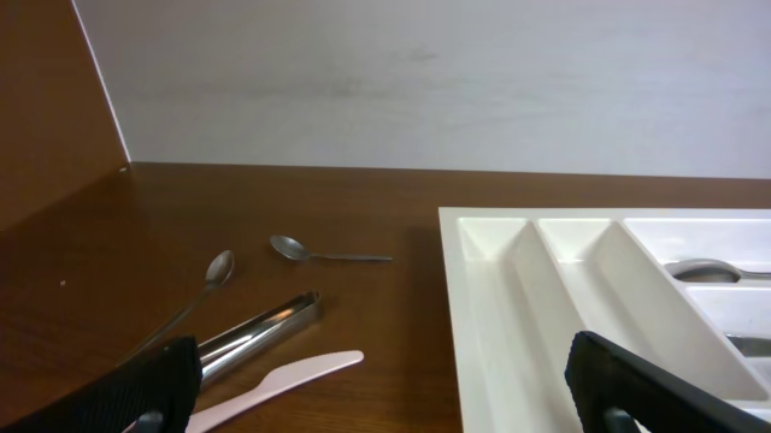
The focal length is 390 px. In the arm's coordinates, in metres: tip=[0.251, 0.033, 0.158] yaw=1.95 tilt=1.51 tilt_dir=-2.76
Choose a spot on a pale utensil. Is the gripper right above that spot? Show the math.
Pale utensil: at (309, 368)
Going straight down, the gripper lands: below the picture
Offset right in the picture: about -0.062 m
Offset up in the picture: about 0.134 m
Picture right, in the arm's axes = (cos(yaw), sin(yaw)) = (cos(1.95), sin(1.95)) = (-0.370, 0.929)
Picture up, in the arm's axes = (-sin(yaw), cos(yaw)) = (-0.929, -0.370)
Move = offset right * picture right + offset up * picture up = -0.062 * (-0.370, 0.929) + 0.134 * (-0.929, -0.370) = (-0.102, -0.107) m
Target = tip + move = (0.251, 0.033) + (-0.102, -0.107) = (0.149, -0.074) m
Distance to move = sqrt((-0.102)^2 + (-0.107)^2) = 0.148 m
Lined up (within 0.02 m)? 0.148 >= 0.02, so no
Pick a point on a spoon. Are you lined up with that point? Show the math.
Spoon: at (284, 244)
Going straight down, the gripper lands: below the picture
Offset right in the picture: about -0.113 m
Offset up in the picture: about 0.286 m
Picture right, in the arm's axes = (cos(yaw), sin(yaw)) = (cos(1.95), sin(1.95)) = (-0.370, 0.929)
Picture up, in the arm's axes = (-sin(yaw), cos(yaw)) = (-0.929, -0.370)
Move = offset right * picture right + offset up * picture up = -0.113 * (-0.370, 0.929) + 0.286 * (-0.929, -0.370) = (-0.224, -0.211) m
Target = tip + move = (0.251, 0.033) + (-0.224, -0.211) = (0.027, -0.178) m
Distance to move = sqrt((-0.224)^2 + (-0.211)^2) = 0.308 m
Lined up (within 0.02 m)? 0.308 >= 0.02, so no
